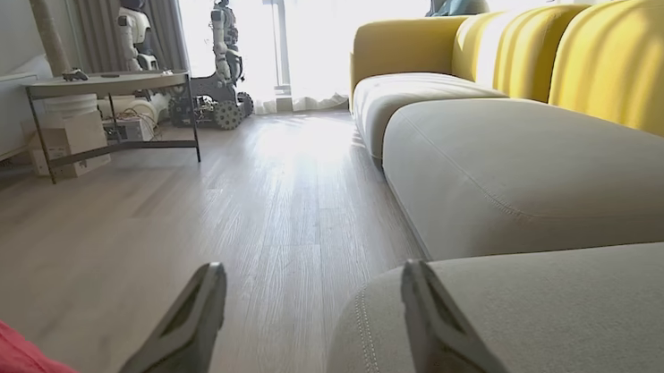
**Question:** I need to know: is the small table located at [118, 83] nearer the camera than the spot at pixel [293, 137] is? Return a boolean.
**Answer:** true

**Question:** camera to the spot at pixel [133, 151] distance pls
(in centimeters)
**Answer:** 277.9 centimeters

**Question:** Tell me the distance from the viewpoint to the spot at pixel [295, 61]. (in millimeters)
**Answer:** 3964 millimeters

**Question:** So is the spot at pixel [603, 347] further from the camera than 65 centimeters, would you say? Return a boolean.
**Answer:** false

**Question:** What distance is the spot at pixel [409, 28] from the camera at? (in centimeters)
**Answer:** 288.8 centimeters

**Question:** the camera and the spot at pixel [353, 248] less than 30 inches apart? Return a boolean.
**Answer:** false

